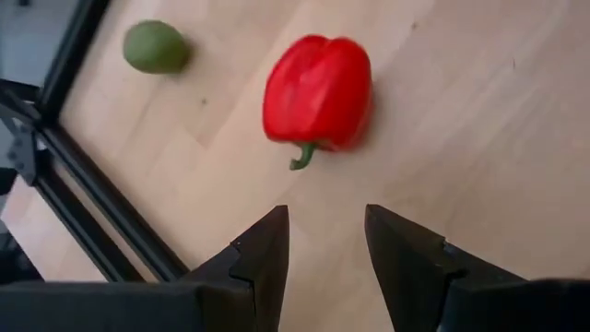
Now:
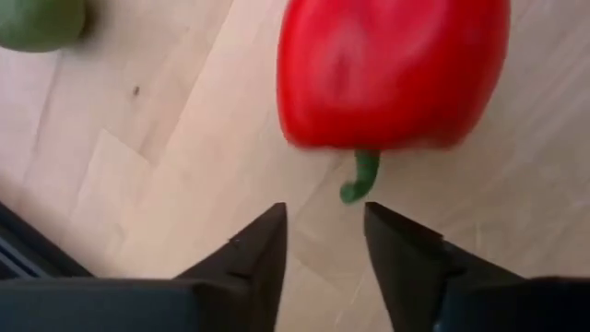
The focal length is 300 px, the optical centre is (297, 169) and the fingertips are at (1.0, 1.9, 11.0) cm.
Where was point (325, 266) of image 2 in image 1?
[307, 225]
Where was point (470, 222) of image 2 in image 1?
[400, 196]
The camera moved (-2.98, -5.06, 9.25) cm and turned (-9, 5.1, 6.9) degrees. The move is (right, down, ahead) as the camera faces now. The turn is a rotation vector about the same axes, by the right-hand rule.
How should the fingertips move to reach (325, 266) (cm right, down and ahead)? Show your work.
Same point in image 1: (307, 225)
Lens distortion: small
Without the rotation = (307, 225) rotated by (9, -5.1, -6.9) degrees = (284, 177)
Shift in y = 177 - 266 = -89 px
Pixels from centre = 177 - 169 = 8 px
Depth = (focal length · move down - pixels from centre · move ahead) / shift = (300 · (-5.06) - 8 · 9.25) / (-89) = (-1518 - 74) / (-89) = -1592 / (-89) = 17.9 cm
Right of the camera = (x - centre x) · depth / focal length = (325 - 297) · 17.9 / 300 = 1.7 cm
Down from the camera = (y - centre y) · depth / focal length = (266 - 169) · 17.9 / 300 = 5.8 cm
Offset = (right, down, depth) - fingertips = (1.7, 5.8, 17.9) - (1.0, 1.9, 11.0) = (0.7, 3.9, 6.9) cm
Between the fingers? no
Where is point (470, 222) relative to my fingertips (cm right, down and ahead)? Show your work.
Same point in image 1: (400, 196)
Lens distortion: small
Without the rotation = (400, 196) rotated by (9, -5.1, -6.9) degrees = (371, 138)
Shift in x = 371 - 470 = -99 px
Pixels from centre = 371 - 297 = 74 px
Depth = (focal length · move right - pixels from centre · move ahead) / shift = (300 · (-2.98) - 74 · 9.25) / (-99) = (-894 - 684.5) / (-99) = -1578.5 / (-99) = 15.9 cm
Right of the camera = (x - centre x) · depth / focal length = (470 - 297) · 15.9 / 300 = 9.2 cm
Down from the camera = (y - centre y) · depth / focal length = (222 - 169) · 15.9 / 300 = 2.8 cm
Offset = (right, down, depth) - fingertips = (9.2, 2.8, 15.9) - (1.0, 1.9, 11.0) = (8.2, 0.9, 4.9) cm
Between the fingers? no
